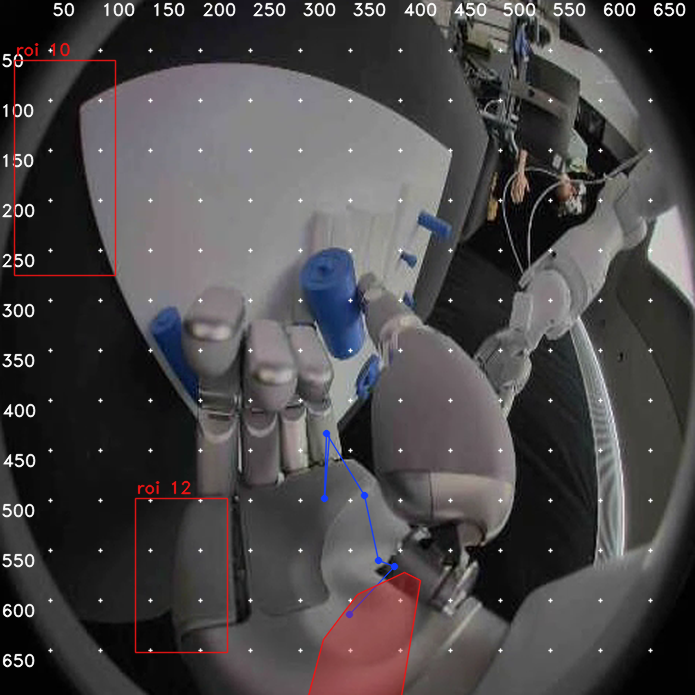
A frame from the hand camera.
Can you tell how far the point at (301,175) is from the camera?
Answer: 3.9 inches
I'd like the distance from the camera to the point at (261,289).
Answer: 4.6 inches
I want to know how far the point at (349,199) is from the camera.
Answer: 5.4 inches
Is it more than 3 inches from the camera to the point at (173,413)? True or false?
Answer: true
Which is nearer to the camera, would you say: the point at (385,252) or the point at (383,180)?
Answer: the point at (383,180)
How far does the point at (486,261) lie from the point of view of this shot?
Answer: 81.1 inches
